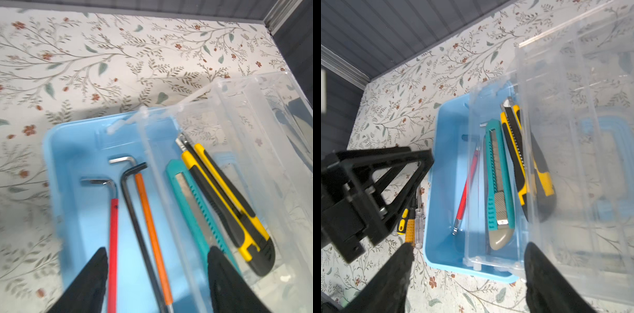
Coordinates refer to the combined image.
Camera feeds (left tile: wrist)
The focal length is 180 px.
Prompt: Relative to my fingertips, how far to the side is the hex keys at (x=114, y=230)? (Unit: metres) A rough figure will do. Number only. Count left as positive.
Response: 0.05

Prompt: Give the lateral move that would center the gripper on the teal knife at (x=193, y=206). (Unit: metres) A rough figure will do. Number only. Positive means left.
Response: -0.04

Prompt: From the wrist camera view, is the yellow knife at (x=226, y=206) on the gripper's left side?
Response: No

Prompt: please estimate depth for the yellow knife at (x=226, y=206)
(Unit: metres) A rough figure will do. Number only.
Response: 0.19

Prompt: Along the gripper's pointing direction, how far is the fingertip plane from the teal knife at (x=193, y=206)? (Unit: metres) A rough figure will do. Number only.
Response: 0.08

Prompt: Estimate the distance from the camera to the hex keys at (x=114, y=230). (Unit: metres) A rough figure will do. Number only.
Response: 0.23

